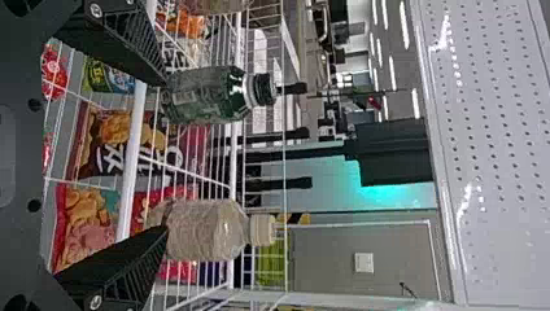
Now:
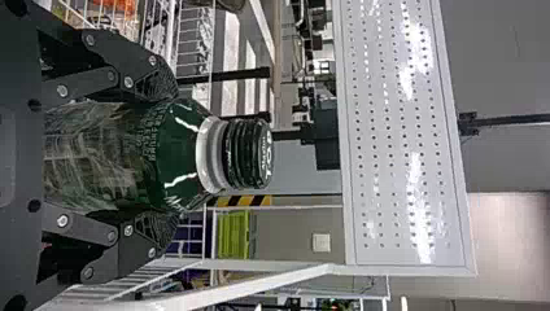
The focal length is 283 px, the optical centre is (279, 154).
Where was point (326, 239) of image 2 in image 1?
[369, 258]
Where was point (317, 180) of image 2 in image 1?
[359, 197]
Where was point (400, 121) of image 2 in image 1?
[504, 137]
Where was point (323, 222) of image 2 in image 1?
[365, 240]
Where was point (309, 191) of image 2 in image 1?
[348, 207]
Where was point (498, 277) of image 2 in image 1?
out of view
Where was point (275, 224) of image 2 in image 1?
[314, 243]
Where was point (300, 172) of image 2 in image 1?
[338, 189]
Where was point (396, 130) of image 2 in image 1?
[500, 148]
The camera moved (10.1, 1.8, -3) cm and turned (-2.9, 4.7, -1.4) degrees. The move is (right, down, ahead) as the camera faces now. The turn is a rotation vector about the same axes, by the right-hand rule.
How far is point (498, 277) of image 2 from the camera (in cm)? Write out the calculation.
In image 1: out of view, so can't triangulate
Depth by eye ≈ 180.1 cm
